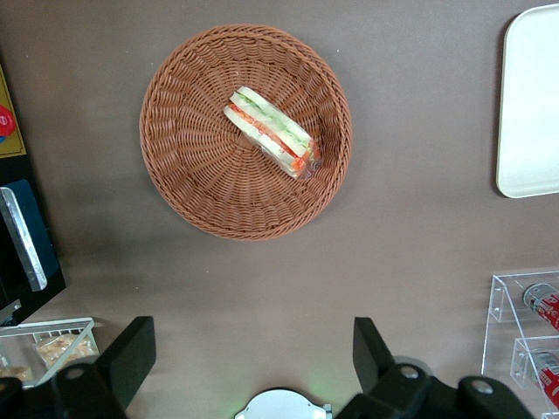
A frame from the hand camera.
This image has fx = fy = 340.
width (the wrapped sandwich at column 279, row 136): 5.1 centimeters
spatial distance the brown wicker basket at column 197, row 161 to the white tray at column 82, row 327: 37.9 centimeters
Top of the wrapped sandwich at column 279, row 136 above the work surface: 12.4 centimeters
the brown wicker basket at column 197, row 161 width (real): 29.1 centimeters
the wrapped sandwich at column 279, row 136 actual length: 16.1 centimeters
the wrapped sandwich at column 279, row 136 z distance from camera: 41.3 centimeters
